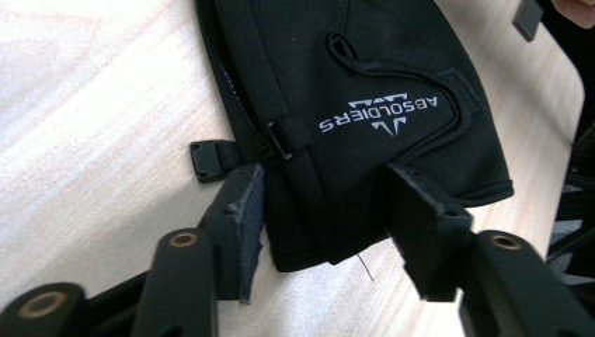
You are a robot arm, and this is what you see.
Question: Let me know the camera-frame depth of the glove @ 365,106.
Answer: 0.102 m

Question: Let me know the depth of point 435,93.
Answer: 0.121 m

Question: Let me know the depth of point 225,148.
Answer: 0.099 m

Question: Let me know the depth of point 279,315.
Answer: 0.106 m

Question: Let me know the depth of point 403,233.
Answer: 0.085 m

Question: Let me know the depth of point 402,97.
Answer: 0.111 m

